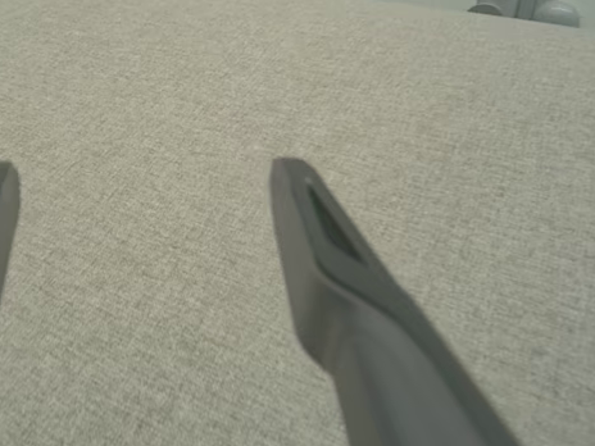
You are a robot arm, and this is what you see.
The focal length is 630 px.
far object pixel (x=78, y=400) vs pixel (x=246, y=246) = pixel (x=246, y=246)
real distance pixel (x=100, y=309) to pixel (x=194, y=151) (cm) = 8.2
camera-to-pixel (x=173, y=264) distance (cm) = 21.1
deeper object, pixel (x=194, y=151) vs pixel (x=100, y=309) = pixel (x=194, y=151)
pixel (x=62, y=401) depth (from camera) (cm) = 17.7
pixel (x=55, y=363) camera distance (cm) = 18.4
direct distance pixel (x=55, y=363)–pixel (x=62, y=401) (cm) = 1.3
